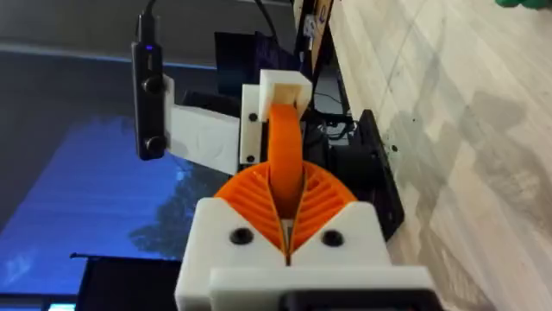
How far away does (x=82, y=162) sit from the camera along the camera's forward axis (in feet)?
8.32

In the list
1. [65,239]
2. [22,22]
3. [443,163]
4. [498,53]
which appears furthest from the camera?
[22,22]

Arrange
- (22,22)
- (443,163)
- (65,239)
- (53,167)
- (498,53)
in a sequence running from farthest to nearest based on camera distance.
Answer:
1. (22,22)
2. (53,167)
3. (65,239)
4. (443,163)
5. (498,53)

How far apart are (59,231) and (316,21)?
85.27 inches

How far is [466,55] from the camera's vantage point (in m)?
0.29

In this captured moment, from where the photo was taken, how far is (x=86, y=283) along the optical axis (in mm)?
1358

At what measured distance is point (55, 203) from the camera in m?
2.29

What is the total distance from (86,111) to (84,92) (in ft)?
0.84

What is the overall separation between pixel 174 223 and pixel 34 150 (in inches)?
51.46

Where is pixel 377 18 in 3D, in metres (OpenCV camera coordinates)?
(0.157, -0.213, 0.508)

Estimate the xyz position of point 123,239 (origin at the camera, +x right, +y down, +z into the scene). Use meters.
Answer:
(-1.096, 0.625, 2.215)

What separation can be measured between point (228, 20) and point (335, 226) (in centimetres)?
364.7

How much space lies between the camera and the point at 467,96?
28.2cm

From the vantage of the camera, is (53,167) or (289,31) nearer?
(53,167)

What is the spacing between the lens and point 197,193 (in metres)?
2.55

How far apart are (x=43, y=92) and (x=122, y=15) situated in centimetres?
107.7

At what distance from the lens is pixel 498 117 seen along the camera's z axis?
245 millimetres

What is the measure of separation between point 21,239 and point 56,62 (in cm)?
191.8

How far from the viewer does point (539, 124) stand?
0.21 meters

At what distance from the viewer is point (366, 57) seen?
545mm

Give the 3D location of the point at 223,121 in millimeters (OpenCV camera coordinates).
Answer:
(-56, -29, 314)

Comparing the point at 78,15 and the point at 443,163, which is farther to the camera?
the point at 78,15

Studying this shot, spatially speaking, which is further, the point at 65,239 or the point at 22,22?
the point at 22,22
